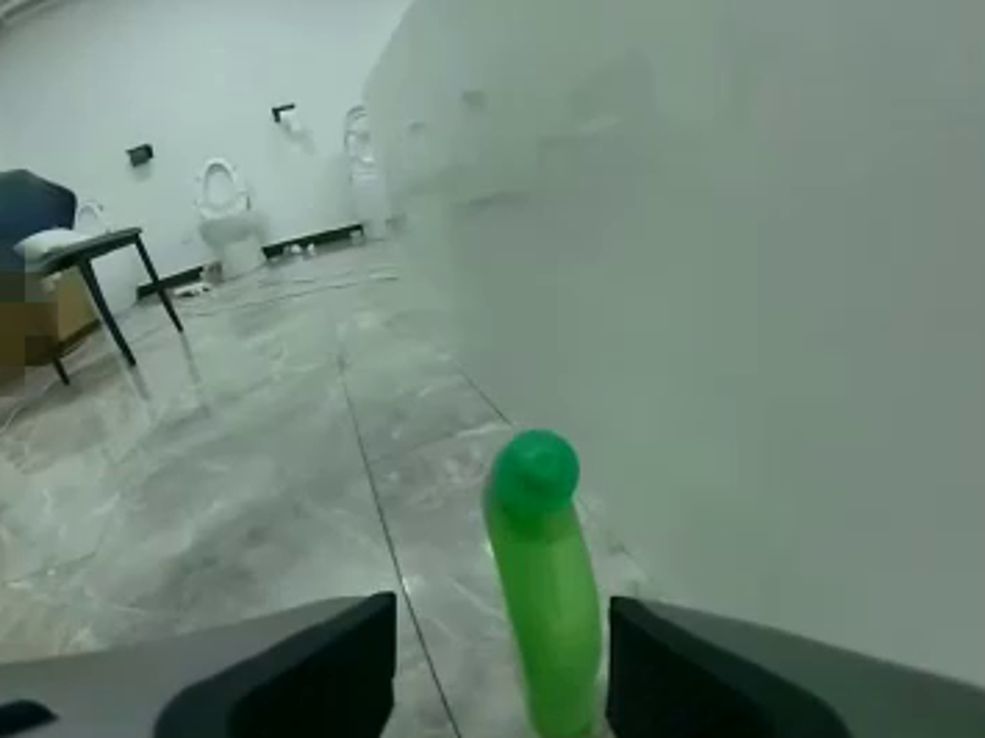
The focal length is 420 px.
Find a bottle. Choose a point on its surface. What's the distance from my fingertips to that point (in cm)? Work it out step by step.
Where the fingertips would meet: at (469, 592), depth ~ 10.7 cm
Bottle: at (545, 589), depth ~ 17.7 cm
Ahead = object depth - fingertip depth = 17.7 - 10.7 = 7.0 cm
Right of the fingertips ~ 2.9 cm
Down from the fingertips ~ 3.4 cm
Distance = sqrt(ahead**2 + right**2 + down**2) = sqrt(7.0**2 + 2.9**2 + 3.4**2) = 8.3 cm
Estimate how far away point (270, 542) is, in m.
0.447
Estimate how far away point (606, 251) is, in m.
0.288
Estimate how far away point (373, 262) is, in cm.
201.6
